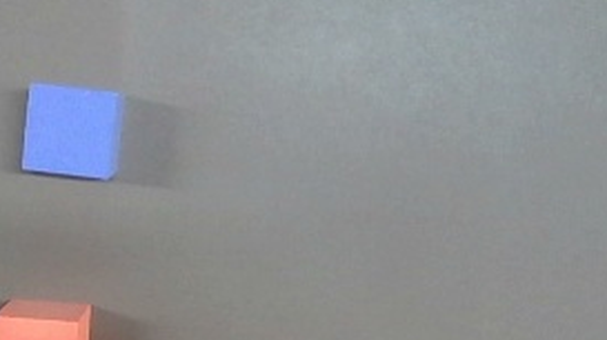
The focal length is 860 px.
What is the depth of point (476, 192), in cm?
65.3
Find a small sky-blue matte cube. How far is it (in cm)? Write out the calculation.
Location: (72, 123)
Edge pixels: (25, 126), (118, 135)
Size in pixels = √((118 - 25)² + (135 - 126)²) = 93 px
Actual size ≈ 6.4 cm
Distance from the camera = focal length × actual size / size in pixels = 860 × 6.4 / 93 = 59.2 cm
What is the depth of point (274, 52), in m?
0.641
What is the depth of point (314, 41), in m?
0.639
